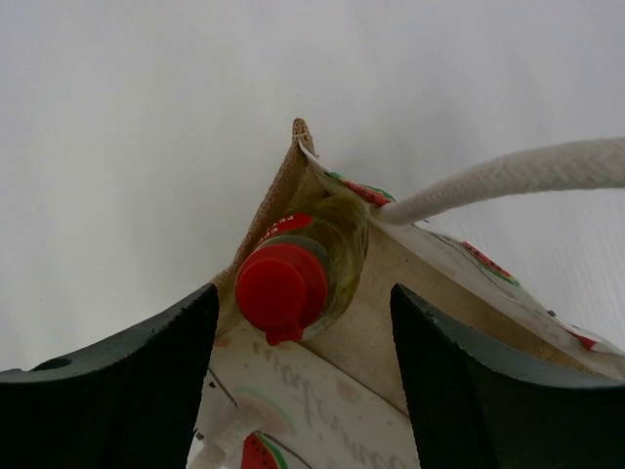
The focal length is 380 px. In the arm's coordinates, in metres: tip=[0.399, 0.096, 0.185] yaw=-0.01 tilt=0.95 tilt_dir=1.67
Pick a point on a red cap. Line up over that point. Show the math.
Red cap: pixel (288, 283)
Spot straight below the gripper: (302, 289)
Offset right in the picture: about 0.002 m
Offset up in the picture: about 0.005 m
Picture right, in the arm's axes = (cos(yaw), sin(yaw)) = (cos(-0.01), sin(-0.01)) = (1.000, -0.010)
Picture up, in the arm's axes = (-sin(yaw), cos(yaw)) = (0.010, 1.000)
Move = offset right * picture right + offset up * picture up = 0.002 * (1.000, -0.010) + 0.005 * (0.010, 1.000) = (0.002, 0.005) m
Target = tip + move = (0.399, 0.096) + (0.002, 0.005) = (0.401, 0.101) m
Distance to move = sqrt(0.002^2 + 0.005^2) = 0.005 m
Lined up to begin with (within 0.02 m)? 0.005 < 0.02, so yes
